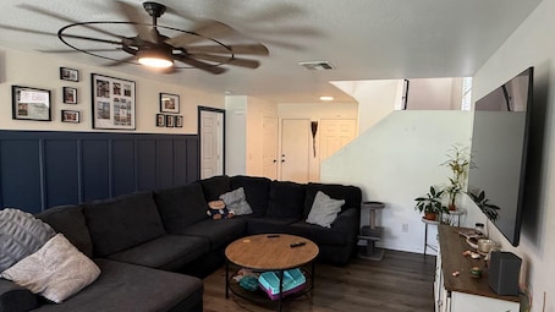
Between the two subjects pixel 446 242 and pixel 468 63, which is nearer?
pixel 446 242

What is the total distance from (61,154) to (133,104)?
1.21 meters

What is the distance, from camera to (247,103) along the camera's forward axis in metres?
6.94

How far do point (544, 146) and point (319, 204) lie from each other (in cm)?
284

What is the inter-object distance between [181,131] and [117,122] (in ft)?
4.14

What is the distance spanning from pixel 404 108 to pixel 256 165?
3.40 m

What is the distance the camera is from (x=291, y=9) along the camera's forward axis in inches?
84.7

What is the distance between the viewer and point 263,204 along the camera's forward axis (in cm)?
466

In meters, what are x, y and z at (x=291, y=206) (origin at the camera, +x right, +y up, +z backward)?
(0.22, -0.69, -4.48)

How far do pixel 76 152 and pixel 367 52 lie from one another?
3.66m

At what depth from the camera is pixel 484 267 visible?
77.5 inches

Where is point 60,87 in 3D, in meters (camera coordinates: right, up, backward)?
(-2.51, 0.80, -4.13)

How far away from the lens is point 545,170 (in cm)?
154

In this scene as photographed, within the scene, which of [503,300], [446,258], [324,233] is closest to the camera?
[503,300]

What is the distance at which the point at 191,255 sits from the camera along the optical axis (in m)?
3.28

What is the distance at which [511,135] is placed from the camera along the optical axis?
66.6 inches

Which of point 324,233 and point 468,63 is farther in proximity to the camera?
point 324,233

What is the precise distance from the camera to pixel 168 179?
5659 millimetres

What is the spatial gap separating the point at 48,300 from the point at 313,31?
256cm

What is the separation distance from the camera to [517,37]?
2.11 metres

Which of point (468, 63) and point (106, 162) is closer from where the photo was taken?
point (468, 63)

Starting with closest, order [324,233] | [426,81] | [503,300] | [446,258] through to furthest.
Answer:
[503,300] → [446,258] → [324,233] → [426,81]

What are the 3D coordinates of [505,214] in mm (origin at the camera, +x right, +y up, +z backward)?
(1294, -333, -1709)
